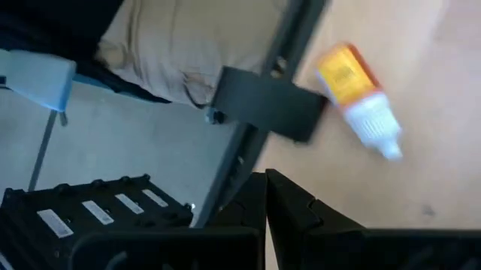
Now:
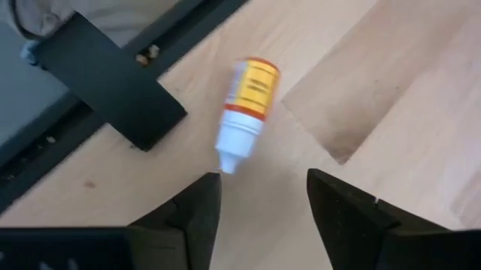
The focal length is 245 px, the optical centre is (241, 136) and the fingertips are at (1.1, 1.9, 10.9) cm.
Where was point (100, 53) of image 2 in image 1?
[248, 87]
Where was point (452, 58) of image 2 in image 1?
out of view
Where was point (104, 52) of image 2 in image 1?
[251, 84]
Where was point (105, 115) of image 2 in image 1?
[267, 127]
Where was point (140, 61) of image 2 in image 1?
[275, 76]
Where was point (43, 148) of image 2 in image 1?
[239, 169]
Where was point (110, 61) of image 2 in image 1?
[256, 88]
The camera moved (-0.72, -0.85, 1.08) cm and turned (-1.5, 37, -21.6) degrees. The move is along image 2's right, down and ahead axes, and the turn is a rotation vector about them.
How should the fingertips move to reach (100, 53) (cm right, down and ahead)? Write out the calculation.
Same point in image 1: (248, 87)
Lens distortion: small, but the shift is too small to rely on once the turn is undone
Depth: about 9.8 cm
Right of the camera = (x - centre x) * depth / focal length = (100 - 241) * 9.8 / 245 = -5.6 cm
Down from the camera = (y - centre y) * depth / focal length = (53 - 136) * 9.8 / 245 = -3.3 cm
From the fingertips = (right, down, depth) - fingertips = (-5.6, -3.3, 9.8) - (1.1, 1.9, 10.9) = (-6.7, -5.2, -1.1) cm
Between the fingers? no
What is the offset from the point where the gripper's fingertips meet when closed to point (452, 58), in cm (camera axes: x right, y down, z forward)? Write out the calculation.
Same point in image 1: out of view, so can't triangulate
Depth: about 14.7 cm
Right of the camera: about 12.8 cm
Down from the camera: about -4.8 cm
From the fingertips = (right, down, depth) - fingertips = (12.8, -4.8, 14.7) - (1.1, 1.9, 10.9) = (11.7, -6.7, 3.8) cm
Between the fingers? no
